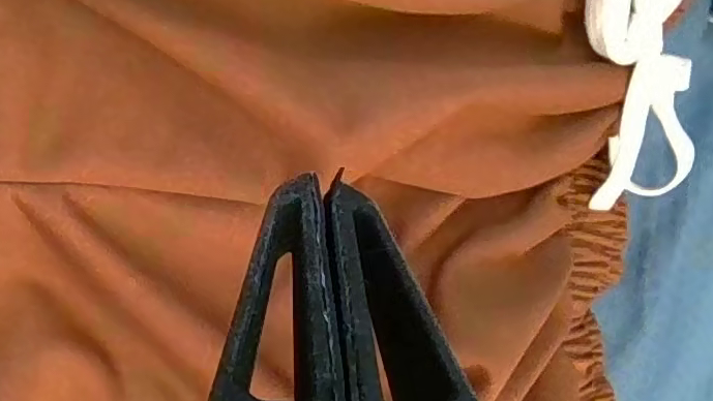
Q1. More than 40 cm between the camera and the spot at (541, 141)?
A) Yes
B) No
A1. B) No

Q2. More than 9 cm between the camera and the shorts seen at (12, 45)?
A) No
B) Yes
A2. B) Yes

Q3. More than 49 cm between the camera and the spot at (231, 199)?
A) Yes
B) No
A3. B) No

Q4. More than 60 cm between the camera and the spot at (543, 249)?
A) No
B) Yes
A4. A) No

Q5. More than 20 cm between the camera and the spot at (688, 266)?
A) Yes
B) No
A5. A) Yes

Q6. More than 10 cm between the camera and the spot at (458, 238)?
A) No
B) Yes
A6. B) Yes

